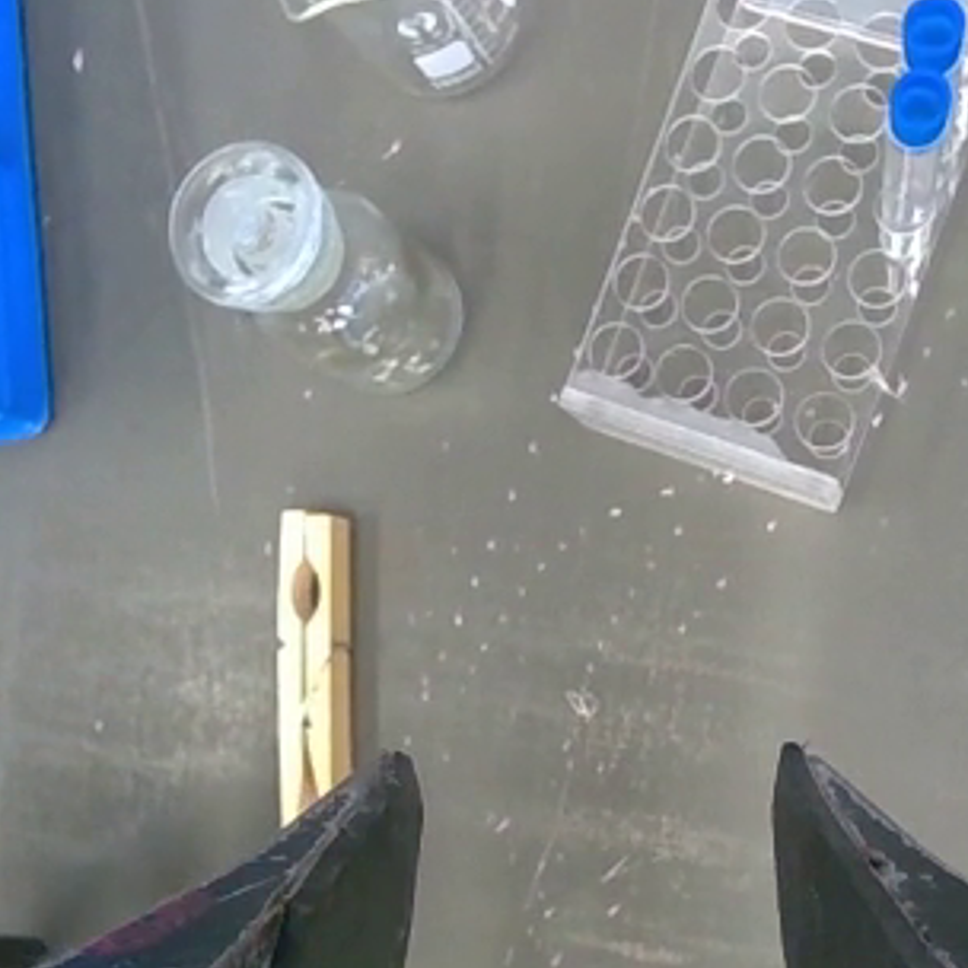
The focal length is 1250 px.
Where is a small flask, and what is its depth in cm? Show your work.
Location: (269, 246)
Endpoints: (278, 332), (360, 200)
Size in the image = sqrt((360 - 278)^2 + (332 - 200)^2) = 155 px
Actual size: about 3.7 cm
Distance = focal length * actual size / size in the image = 1250 * 3.7 / 155 = 29.8 cm
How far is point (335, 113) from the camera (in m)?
0.377
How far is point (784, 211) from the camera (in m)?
0.339
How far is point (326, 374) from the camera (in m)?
0.375
